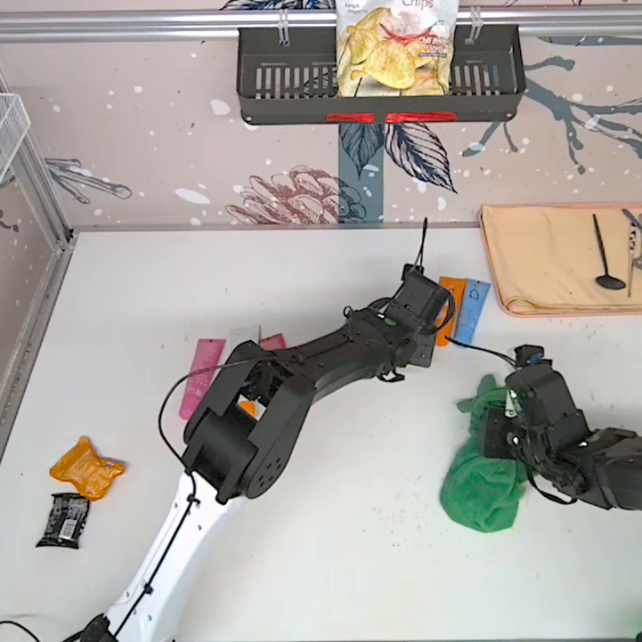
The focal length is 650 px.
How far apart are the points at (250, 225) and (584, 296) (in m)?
0.63
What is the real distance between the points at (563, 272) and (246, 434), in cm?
74.7
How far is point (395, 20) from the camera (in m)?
0.86
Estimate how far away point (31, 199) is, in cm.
118.3
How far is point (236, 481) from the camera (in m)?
0.60
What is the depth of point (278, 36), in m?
0.93
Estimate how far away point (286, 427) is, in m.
0.60
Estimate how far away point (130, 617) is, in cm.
64.3
